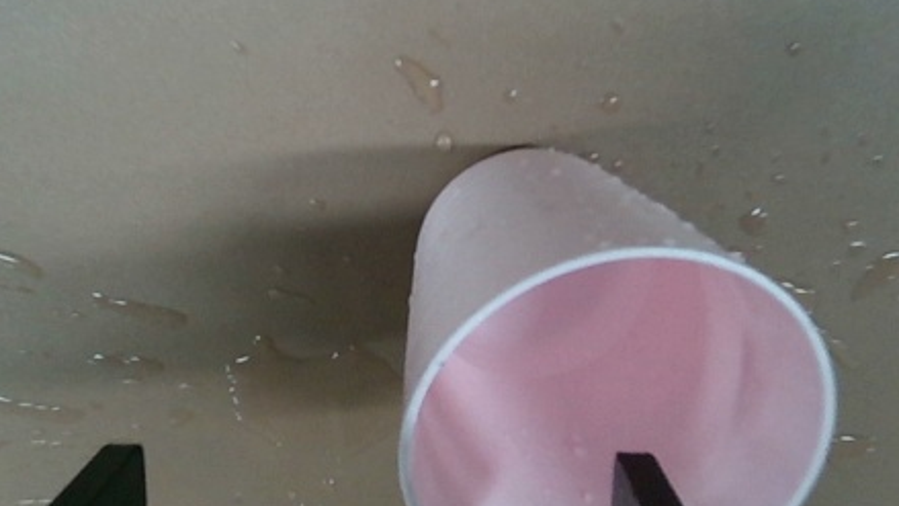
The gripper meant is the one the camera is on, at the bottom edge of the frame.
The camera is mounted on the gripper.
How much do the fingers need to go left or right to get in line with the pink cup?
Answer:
right by 5.2 centimetres
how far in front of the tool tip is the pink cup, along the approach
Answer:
approximately 5.1 centimetres
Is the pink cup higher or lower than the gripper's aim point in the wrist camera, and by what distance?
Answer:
up by 2.2 centimetres
